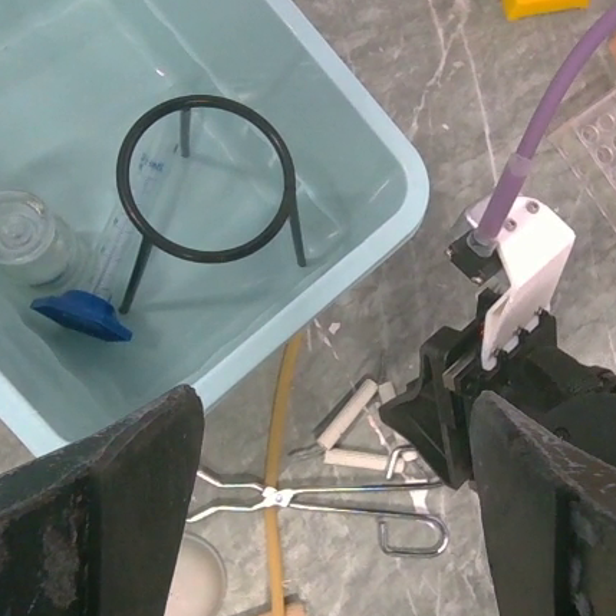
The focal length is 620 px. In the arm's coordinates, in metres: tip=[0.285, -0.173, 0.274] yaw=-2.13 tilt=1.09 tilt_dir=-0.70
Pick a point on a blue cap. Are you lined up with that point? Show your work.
Blue cap: at (81, 310)
Where the gripper would land if lowered straight down: (249, 423)
Offset right in the picture ~ -0.099 m
Offset up in the picture ~ 0.057 m
Picture right, in the arm's axes = (cos(yaw), sin(yaw)) = (cos(-2.13), sin(-2.13)) = (-0.531, -0.848)
Picture up, in the arm's axes = (-sin(yaw), cos(yaw)) = (0.848, -0.531)
Move = offset right * picture right + offset up * picture up = -0.099 * (-0.531, -0.848) + 0.057 * (0.848, -0.531) = (0.101, 0.054) m
Goal = tip + move = (0.285, -0.173) + (0.101, 0.054) = (0.386, -0.119) m
Length of the move = sqrt(0.101**2 + 0.054**2) = 0.115 m
Lined up (within 0.02 m)? 0.115 >= 0.02, so no
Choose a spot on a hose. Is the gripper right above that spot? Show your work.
Hose: at (274, 605)
Where the gripper would land if lowered straight down: (249, 423)
Offset right in the picture ~ 0.019 m
Offset up in the picture ~ -0.111 m
Picture right, in the arm's axes = (cos(yaw), sin(yaw)) = (cos(-2.13), sin(-2.13)) = (-0.531, -0.848)
Picture up, in the arm's axes = (-sin(yaw), cos(yaw)) = (0.848, -0.531)
Move = offset right * picture right + offset up * picture up = 0.019 * (-0.531, -0.848) + (-0.111) * (0.848, -0.531) = (-0.104, 0.043) m
Goal = tip + move = (0.285, -0.173) + (-0.104, 0.043) = (0.181, -0.130) m
Length of the move = sqrt((-0.104)**2 + 0.043**2) = 0.113 m
Lined up (within 0.02 m)? 0.113 >= 0.02, so no
